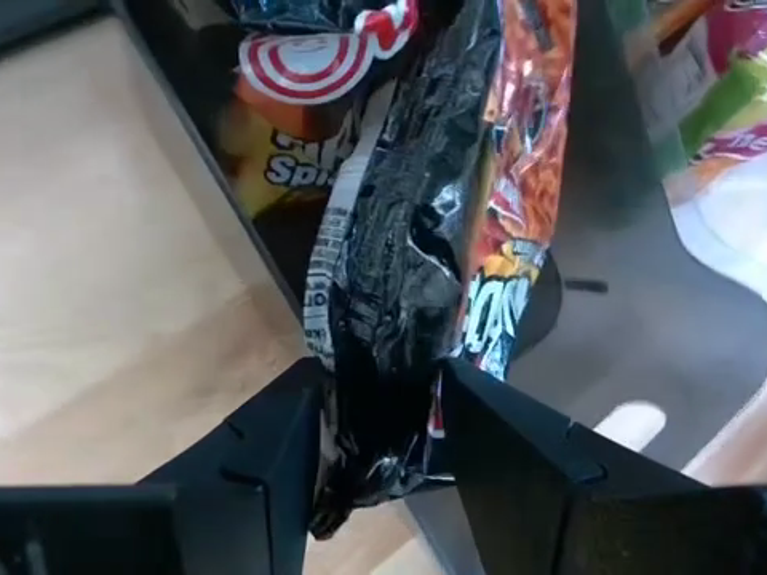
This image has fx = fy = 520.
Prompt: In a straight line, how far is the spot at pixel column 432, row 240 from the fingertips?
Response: Close to 3.2cm.

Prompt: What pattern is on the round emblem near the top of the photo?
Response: It has red and white concentric rings.

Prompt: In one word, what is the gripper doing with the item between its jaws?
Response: Grasping

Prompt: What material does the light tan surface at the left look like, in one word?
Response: Wood

